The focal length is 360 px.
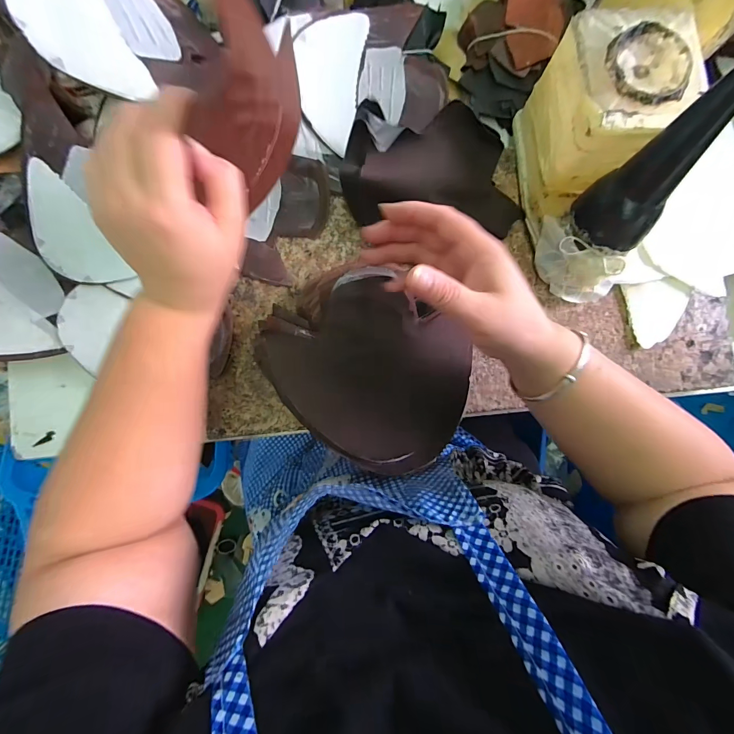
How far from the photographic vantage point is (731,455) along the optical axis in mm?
275

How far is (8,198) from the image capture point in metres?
0.381

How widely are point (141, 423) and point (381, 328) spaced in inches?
7.81

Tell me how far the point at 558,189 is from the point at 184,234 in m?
0.347

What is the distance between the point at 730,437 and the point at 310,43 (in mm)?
1277

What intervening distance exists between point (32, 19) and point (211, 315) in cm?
32.8

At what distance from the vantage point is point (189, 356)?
25.3 centimetres

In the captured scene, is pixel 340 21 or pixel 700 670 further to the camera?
pixel 340 21

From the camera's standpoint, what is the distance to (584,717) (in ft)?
0.496

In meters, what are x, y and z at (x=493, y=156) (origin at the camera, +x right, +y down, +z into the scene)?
(0.128, -0.213, 0.362)

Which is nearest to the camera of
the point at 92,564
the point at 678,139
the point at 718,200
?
the point at 92,564

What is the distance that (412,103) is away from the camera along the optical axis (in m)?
0.408

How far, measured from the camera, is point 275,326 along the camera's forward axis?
0.339 meters

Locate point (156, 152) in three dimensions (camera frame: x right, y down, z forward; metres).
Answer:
(-0.106, -0.108, 0.181)

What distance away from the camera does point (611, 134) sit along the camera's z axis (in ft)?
0.956

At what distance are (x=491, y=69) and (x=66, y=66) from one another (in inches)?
16.98

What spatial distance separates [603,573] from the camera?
204 millimetres

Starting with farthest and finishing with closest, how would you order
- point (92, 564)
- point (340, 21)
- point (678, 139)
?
point (340, 21) > point (678, 139) > point (92, 564)

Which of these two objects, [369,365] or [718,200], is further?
[718,200]

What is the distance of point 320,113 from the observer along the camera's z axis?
38.5 centimetres

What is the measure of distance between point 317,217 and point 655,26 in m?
0.331

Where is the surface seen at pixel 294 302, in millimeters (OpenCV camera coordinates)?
(-81, -72, 398)
